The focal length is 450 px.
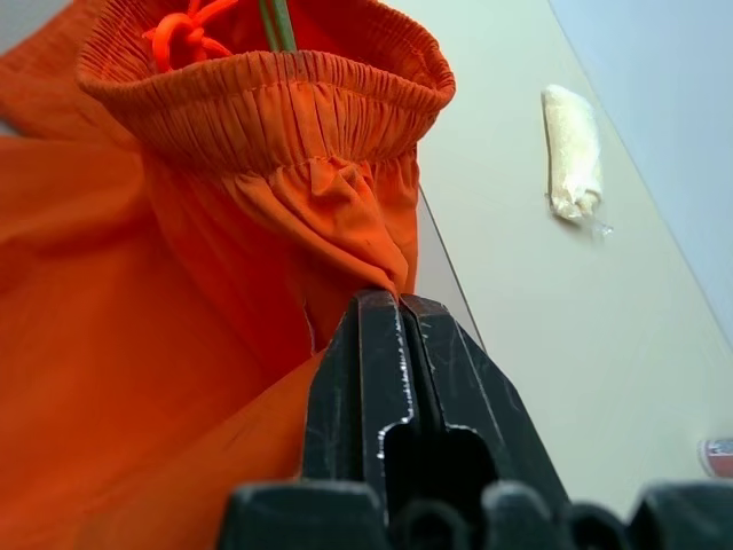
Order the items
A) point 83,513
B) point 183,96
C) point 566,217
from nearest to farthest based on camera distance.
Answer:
1. point 183,96
2. point 83,513
3. point 566,217

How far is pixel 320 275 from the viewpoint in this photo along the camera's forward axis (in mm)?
116

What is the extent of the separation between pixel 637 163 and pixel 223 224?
617 millimetres

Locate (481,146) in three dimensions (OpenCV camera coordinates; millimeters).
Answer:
(117, -124, 449)

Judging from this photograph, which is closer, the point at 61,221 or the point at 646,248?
the point at 61,221

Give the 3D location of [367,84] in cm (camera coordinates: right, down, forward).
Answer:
(0.1, -4.4, 10.6)

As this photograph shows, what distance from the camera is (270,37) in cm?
13.5

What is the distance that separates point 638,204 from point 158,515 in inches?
23.69

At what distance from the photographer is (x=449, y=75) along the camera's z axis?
136 millimetres

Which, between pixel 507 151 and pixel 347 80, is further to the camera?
pixel 507 151

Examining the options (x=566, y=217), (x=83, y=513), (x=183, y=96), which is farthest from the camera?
(x=566, y=217)

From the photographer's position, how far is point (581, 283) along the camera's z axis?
1.444ft

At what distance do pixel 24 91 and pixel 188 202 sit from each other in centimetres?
18.6

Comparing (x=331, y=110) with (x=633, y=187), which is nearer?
(x=331, y=110)

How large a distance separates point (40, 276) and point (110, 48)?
0.13 meters

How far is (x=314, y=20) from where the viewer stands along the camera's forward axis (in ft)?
0.47

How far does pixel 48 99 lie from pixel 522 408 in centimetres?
28.5

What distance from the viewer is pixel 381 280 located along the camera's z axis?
10.1 cm

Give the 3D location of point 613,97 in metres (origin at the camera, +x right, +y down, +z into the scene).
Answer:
(0.328, -0.229, 0.596)

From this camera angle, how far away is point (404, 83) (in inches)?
4.40

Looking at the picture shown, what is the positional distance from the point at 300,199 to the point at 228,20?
73 millimetres

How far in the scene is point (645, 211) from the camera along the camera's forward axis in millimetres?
562

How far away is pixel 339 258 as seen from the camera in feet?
0.34
